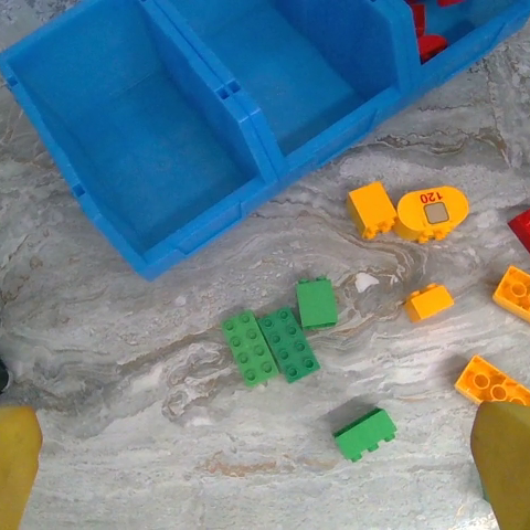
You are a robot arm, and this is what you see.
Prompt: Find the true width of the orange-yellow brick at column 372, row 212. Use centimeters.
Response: 4 centimetres

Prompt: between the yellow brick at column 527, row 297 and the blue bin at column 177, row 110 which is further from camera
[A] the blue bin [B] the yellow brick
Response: [A] the blue bin

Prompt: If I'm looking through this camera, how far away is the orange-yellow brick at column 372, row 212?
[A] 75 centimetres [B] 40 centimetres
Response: [B] 40 centimetres

